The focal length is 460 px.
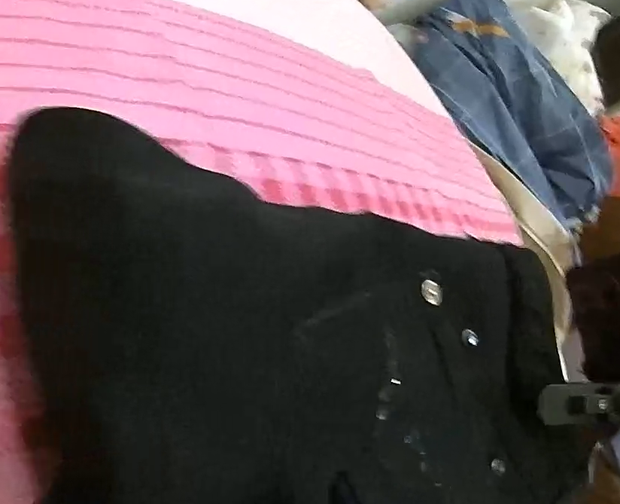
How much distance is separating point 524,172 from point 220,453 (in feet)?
2.598

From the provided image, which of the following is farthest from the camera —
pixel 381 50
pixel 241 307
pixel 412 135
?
pixel 381 50

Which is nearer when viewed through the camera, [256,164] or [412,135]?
[256,164]

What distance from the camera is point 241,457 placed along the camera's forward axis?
0.101m

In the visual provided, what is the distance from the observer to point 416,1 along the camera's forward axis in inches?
33.25

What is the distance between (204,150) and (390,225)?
0.086m

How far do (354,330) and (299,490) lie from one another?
5.5 centimetres

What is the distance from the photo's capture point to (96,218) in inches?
3.66

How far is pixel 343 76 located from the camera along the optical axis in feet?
1.219

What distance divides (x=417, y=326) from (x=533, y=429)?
10.3 cm

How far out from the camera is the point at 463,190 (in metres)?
0.455

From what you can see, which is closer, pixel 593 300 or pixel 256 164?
pixel 256 164

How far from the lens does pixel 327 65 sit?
14.20 inches

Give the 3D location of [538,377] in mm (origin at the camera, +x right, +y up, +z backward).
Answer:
(123, -57, -218)

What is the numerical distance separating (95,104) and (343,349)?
0.442ft

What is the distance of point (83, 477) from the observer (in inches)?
3.25

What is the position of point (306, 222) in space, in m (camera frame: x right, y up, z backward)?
(-0.001, 0.009, -0.143)

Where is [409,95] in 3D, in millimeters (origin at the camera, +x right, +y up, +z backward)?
(116, 177, -494)

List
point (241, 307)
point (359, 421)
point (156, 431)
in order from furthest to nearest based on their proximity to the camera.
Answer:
1. point (359, 421)
2. point (241, 307)
3. point (156, 431)

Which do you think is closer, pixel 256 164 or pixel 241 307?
pixel 241 307

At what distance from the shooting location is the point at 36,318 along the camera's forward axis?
0.090 meters

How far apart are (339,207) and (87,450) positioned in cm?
19.5

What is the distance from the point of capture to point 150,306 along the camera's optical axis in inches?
3.78
